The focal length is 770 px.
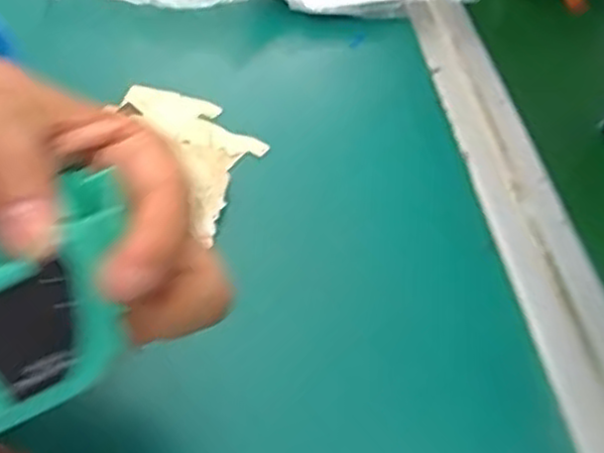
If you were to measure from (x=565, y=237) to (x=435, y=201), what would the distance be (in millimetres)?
60

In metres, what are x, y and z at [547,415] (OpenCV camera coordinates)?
(0.093, 0.072, 0.339)

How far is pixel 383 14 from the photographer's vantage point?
0.49 metres

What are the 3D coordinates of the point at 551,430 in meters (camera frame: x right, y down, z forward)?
(0.094, 0.077, 0.336)

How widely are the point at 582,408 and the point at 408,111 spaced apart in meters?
0.17

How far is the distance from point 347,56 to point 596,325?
0.650 ft

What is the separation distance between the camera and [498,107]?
455 millimetres

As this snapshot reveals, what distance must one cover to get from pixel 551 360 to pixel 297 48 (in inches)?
8.85

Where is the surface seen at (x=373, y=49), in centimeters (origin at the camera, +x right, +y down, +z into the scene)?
(4.2, -10.8, 47.1)

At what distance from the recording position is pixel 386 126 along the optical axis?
0.44 meters

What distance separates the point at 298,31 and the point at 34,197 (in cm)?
31.7

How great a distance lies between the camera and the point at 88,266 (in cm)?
18.3

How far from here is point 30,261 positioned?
0.585 feet

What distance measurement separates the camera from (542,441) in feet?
1.10

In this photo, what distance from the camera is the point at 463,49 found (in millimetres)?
489

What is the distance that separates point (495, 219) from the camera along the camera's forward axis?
1.313 ft

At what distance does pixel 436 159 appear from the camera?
41.9 cm
